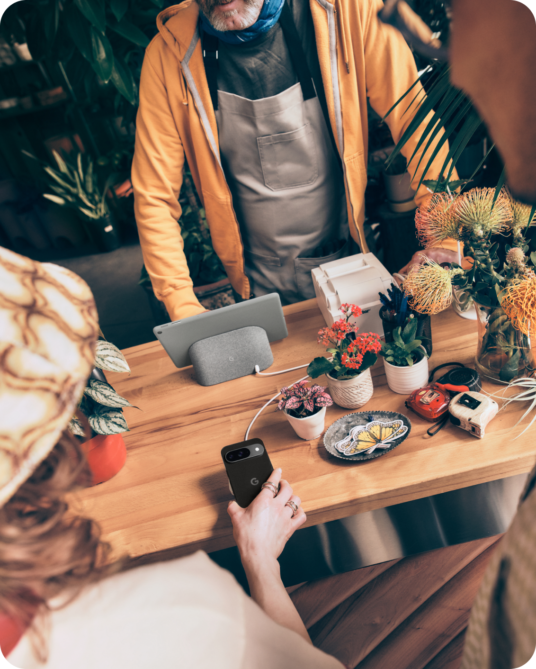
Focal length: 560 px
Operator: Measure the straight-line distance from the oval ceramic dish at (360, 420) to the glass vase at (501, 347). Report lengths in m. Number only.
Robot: 0.298
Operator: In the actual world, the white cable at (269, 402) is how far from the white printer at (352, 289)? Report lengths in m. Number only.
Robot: 0.307
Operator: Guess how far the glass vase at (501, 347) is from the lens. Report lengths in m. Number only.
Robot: 1.044
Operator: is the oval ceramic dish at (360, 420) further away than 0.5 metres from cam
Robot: Yep.
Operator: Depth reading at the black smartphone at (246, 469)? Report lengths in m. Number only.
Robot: 1.003
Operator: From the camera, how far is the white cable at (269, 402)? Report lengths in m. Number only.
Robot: 1.185
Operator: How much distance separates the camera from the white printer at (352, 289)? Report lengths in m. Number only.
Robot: 1.221
